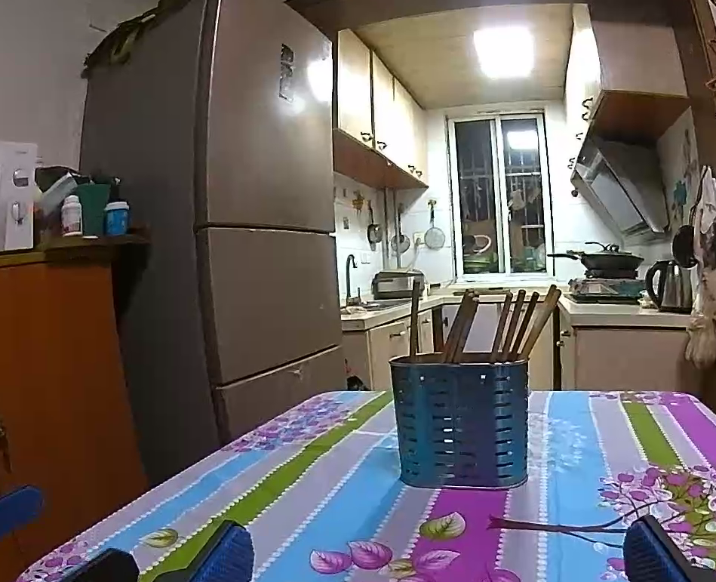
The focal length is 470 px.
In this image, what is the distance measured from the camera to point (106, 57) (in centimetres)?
119.5

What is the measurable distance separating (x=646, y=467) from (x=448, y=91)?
10.805 feet

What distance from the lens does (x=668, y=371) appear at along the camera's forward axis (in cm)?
141.3

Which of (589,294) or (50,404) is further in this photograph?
(589,294)

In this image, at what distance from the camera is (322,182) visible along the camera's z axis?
1386mm

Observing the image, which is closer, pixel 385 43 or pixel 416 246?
pixel 385 43

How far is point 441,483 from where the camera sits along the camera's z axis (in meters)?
0.468

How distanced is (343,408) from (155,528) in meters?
0.473

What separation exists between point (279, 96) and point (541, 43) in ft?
6.358

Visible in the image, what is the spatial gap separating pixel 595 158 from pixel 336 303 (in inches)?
65.19

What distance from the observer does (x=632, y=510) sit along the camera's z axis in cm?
34.4

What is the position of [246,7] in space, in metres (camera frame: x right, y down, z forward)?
(-0.317, -0.753, 1.036)

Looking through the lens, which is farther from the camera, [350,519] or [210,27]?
[210,27]

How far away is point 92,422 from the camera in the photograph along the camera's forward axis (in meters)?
0.895

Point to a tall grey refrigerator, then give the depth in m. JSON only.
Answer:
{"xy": [257, 212], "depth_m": 1.109}

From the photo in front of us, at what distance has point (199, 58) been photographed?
0.978 meters

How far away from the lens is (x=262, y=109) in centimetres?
112.1

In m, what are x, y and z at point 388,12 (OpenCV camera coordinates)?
(0.073, -1.167, 1.683)
